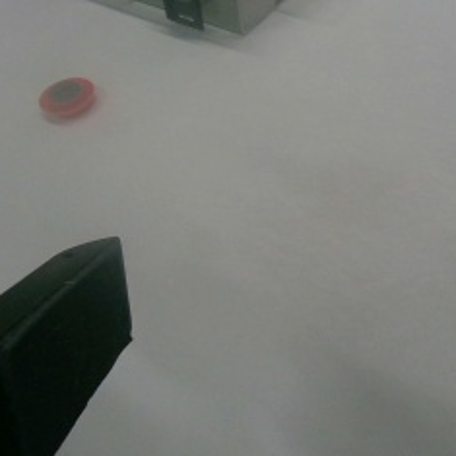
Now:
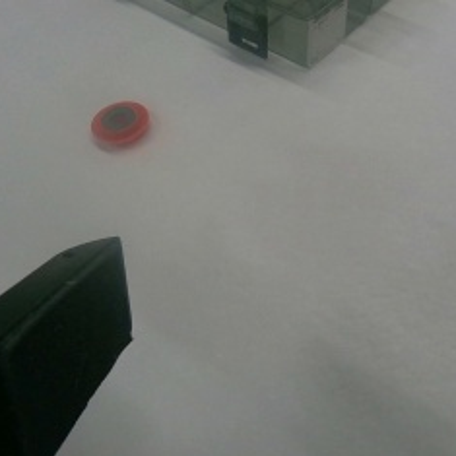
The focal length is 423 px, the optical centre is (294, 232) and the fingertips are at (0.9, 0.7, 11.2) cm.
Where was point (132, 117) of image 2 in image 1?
[78, 90]
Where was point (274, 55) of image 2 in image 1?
[210, 26]
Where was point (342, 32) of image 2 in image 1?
[272, 2]
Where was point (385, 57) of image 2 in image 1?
[317, 20]
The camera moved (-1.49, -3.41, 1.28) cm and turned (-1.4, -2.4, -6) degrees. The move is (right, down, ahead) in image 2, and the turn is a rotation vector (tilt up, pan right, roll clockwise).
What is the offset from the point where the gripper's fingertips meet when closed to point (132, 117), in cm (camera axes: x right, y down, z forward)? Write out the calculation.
In image 1: (78, 90)
Lens distortion: small
Corrected for the turn = (78, 90) rotated by (1.4, 2.4, 6) degrees = (114, 61)
Disparity in y = 61 - 117 = -56 px
Pixels from centre = 61 - 232 = -171 px
Depth = (focal length × move down - pixels from centre × move ahead) / disparity = (423 × (-3.41) - (-171) × 1.28) / (-56) = (-1442.43 - (-218.88)) / (-56) = -1223.55 / (-56) = 21.8 cm
Right of the camera = (x - centre x) × depth / focal length = (132 - 294) × 21.8 / 423 = -8.3 cm
Down from the camera = (y - centre y) × depth / focal length = (117 - 232) × 21.8 / 423 = -5.9 cm
Offset = (right, down, depth) - fingertips = (-8.3, -5.9, 21.8) - (0.9, 0.7, 11.2) = (-9.2, -6.6, 10.6) cm
Between the fingers? no
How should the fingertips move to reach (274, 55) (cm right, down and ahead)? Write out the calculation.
In image 1: (210, 26)
Lens distortion: small
Corrected for the turn = (210, 26) rotated by (1.4, 2.4, 6) degrees = (250, 8)
Disparity in y = 8 - 55 = -47 px
Pixels from centre = 8 - 232 = -224 px
Depth = (focal length × move down - pixels from centre × move ahead) / disparity = (423 × (-3.41) - (-224) × 1.28) / (-47) = (-1442.43 - (-286.72)) / (-47) = -1155.71 / (-47) = 24.6 cm
Right of the camera = (x - centre x) × depth / focal length = (274 - 294) × 24.6 / 423 = -1.2 cm
Down from the camera = (y - centre y) × depth / focal length = (55 - 232) × 24.6 / 423 = -10.3 cm
Offset = (right, down, depth) - fingertips = (-1.2, -10.3, 24.6) - (0.9, 0.7, 11.2) = (-2.1, -11.0, 13.4) cm
Between the fingers? no
